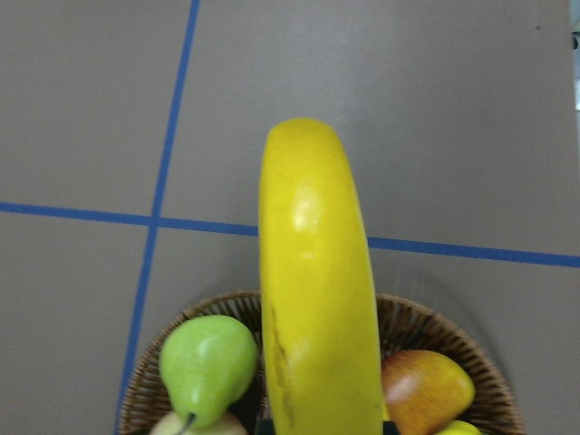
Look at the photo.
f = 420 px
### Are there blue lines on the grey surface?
Yes, blue lines cross the grey surface.

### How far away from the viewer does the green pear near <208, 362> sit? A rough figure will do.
That's 308mm.

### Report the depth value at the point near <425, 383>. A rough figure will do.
Estimated at 290mm.

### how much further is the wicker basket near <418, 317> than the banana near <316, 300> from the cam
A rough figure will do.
Close to 203mm.

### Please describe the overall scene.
A yellow banana is seen close to the camera, above a brown woven basket holding a green pear and other pieces of fruit. The basket rests on a grey surface crossed by blue lines.

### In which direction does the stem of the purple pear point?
The pear is green, not purple; its stem points toward the bottom of the photo.

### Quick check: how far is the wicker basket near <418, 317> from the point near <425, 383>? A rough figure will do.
55mm

